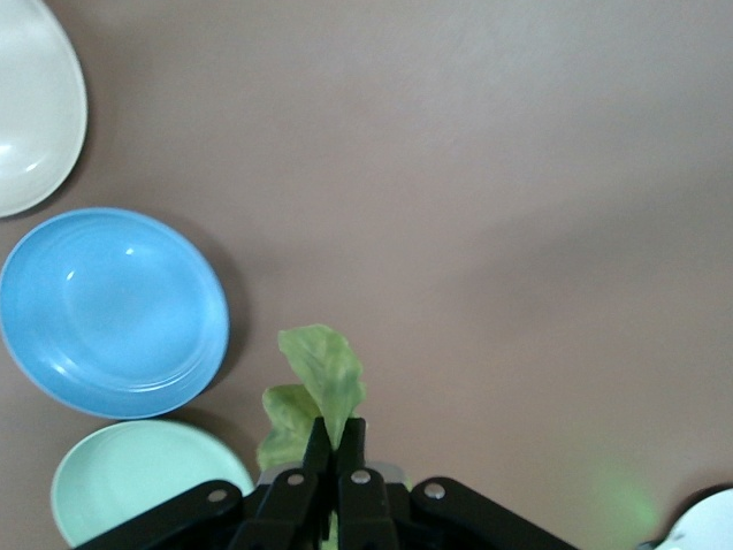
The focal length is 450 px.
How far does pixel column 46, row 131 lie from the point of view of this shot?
About 36.3 cm
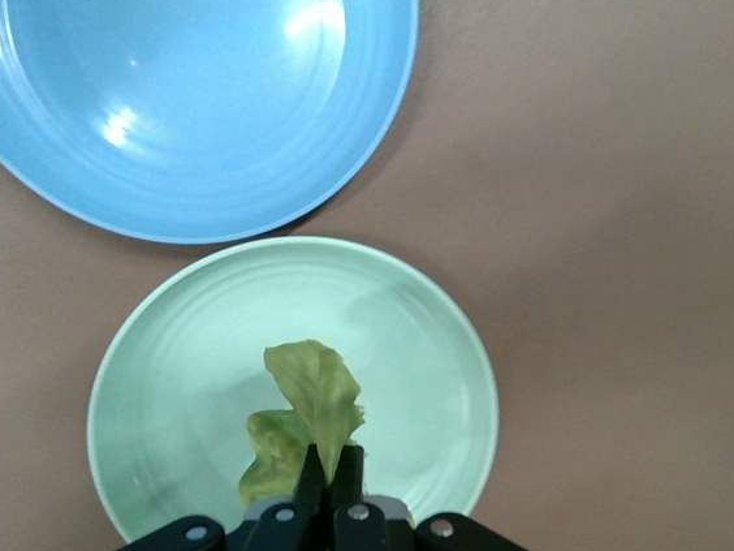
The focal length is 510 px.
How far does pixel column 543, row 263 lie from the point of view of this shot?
About 27.6 cm
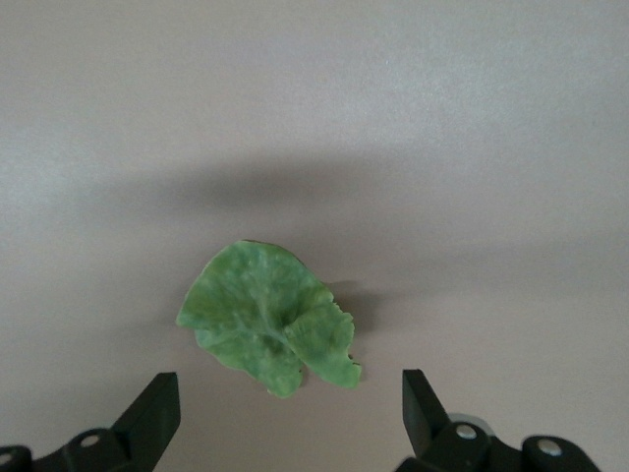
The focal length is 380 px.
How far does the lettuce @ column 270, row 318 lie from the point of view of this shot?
About 25.4 cm
